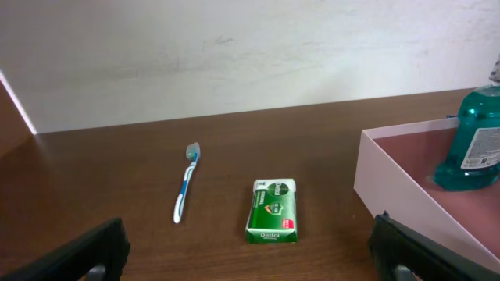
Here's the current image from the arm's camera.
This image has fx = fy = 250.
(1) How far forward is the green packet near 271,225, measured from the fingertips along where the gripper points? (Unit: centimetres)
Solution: Looks like 13.9 centimetres.
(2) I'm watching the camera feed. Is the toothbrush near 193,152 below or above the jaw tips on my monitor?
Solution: The toothbrush near 193,152 appears above the jaw tips in the image.
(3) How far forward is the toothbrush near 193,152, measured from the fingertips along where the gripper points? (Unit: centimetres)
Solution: Looks like 33.5 centimetres.
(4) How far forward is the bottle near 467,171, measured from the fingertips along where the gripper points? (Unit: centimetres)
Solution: Looks like 18.6 centimetres.
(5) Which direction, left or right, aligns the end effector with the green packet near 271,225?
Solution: I'm going with right.
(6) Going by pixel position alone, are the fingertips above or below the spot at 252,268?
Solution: The fingertips appear above the spot at 252,268 in the frame.
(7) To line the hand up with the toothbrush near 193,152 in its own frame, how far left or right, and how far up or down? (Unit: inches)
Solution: Aligning the claw with the toothbrush near 193,152 in the gripper's own frame takes 4.1 inches to the left and 5.9 inches down.
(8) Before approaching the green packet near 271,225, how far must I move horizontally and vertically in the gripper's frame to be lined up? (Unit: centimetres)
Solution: The gripper should go 2.3 centimetres to the right and 13.3 centimetres down.
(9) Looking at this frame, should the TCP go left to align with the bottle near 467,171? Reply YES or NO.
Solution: NO
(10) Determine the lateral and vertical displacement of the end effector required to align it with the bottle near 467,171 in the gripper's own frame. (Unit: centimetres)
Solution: In the gripper frame, pointing the fingers straight at the bottle near 467,171 calls for a shift of 26.2 centimetres to the right and 9.4 centimetres down.
